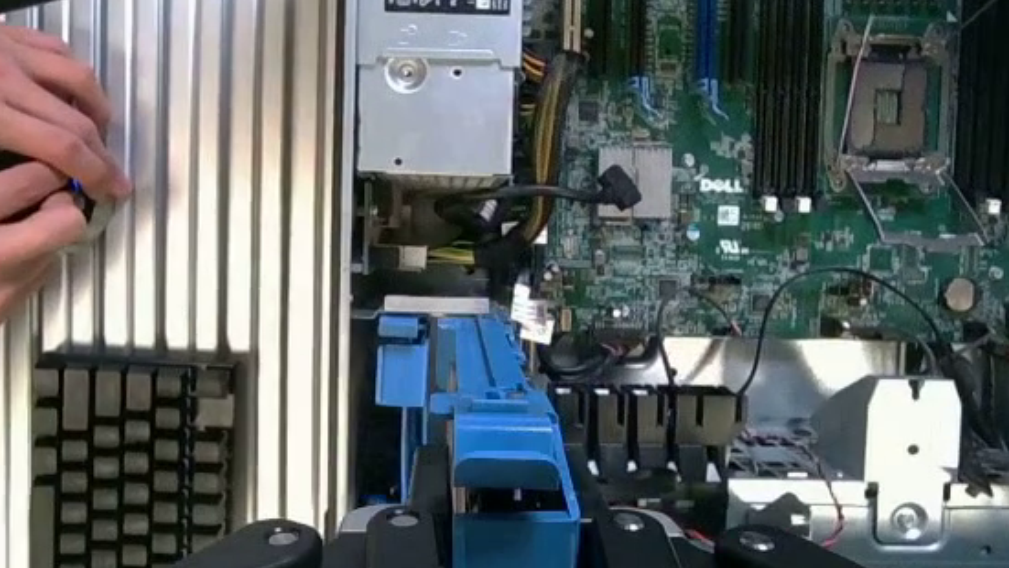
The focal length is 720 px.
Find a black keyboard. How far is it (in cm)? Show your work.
Location: (136, 482)
Edges: (35, 487), (231, 487)
Size in the image = 231 - 35 = 196 px
True size ~ 11.9 cm
Distance = focal length * true size / size in the image = 720 * 11.9 / 196 = 43.7 cm
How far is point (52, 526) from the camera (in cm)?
43.6
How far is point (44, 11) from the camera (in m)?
0.455
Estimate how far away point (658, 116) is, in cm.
44.0
